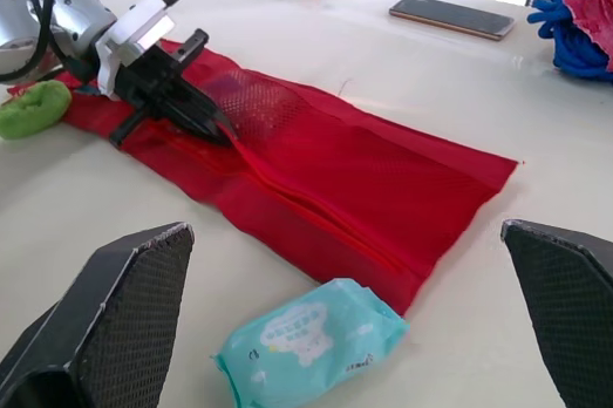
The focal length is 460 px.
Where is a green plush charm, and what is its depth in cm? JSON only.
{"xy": [33, 111], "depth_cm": 41.5}
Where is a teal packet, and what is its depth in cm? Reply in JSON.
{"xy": [335, 332], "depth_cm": 24.3}
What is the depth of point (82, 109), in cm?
43.4
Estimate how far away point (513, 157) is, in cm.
37.6
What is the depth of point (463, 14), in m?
0.588
